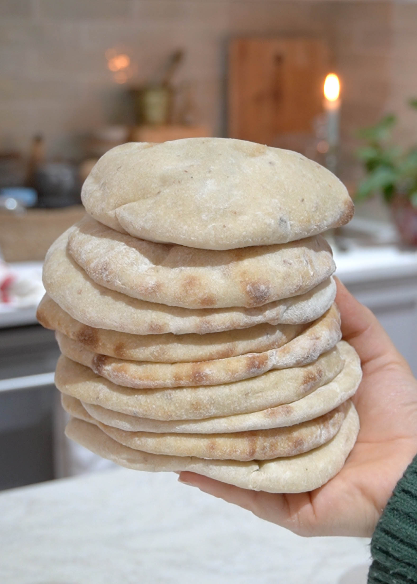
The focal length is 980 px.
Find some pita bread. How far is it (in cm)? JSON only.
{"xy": [266, 419], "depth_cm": 52.6}
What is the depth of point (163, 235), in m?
0.513
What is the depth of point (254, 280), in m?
0.512
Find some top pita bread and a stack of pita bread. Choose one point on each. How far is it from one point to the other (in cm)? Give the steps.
Top pita bread: pixel (215, 194), depth ≈ 51.7 cm
Stack of pita bread: pixel (204, 313), depth ≈ 51.6 cm
Gap in the image plane ≈ 6.4 cm
Depth gap = 51.7 - 51.6 = 0.1 cm
Total distance = sqrt(gap in the image plane^2 + depth gap^2) = sqrt(6.4^2 + 0.1^2) = 6.4 cm
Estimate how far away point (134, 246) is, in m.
0.531
